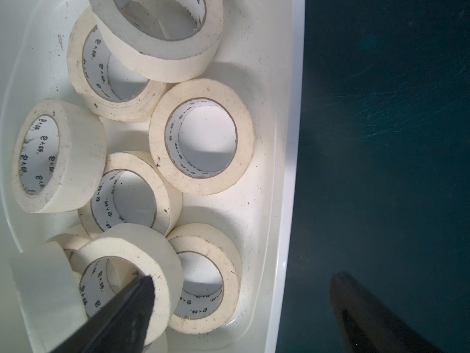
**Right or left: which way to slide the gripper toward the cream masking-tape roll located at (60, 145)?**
left

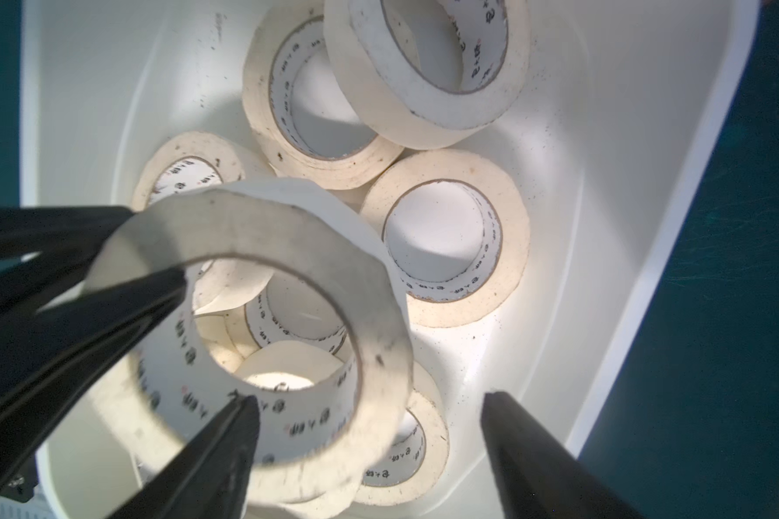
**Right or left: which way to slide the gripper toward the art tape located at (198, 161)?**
left

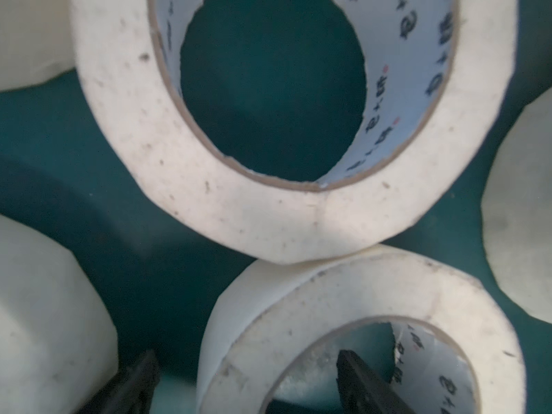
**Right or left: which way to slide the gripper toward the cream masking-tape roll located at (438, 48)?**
right

